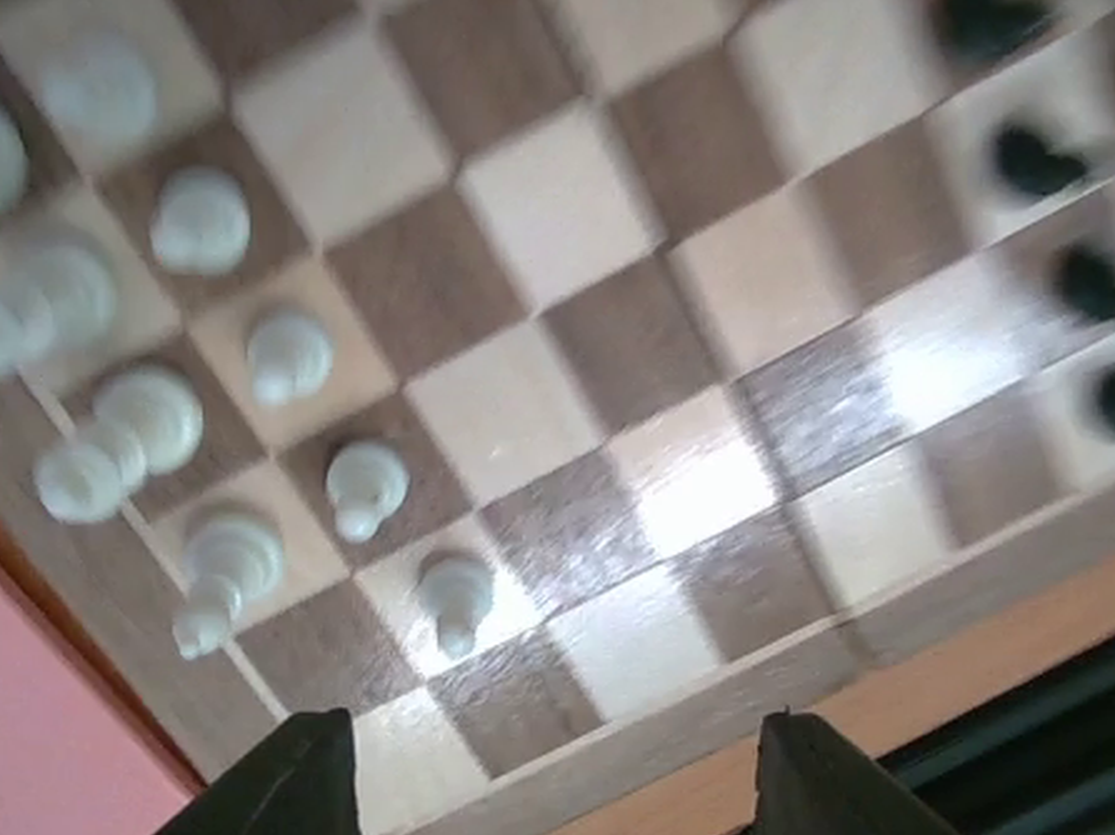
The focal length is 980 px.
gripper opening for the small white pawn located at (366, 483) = 15 mm
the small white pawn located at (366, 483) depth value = 192 mm
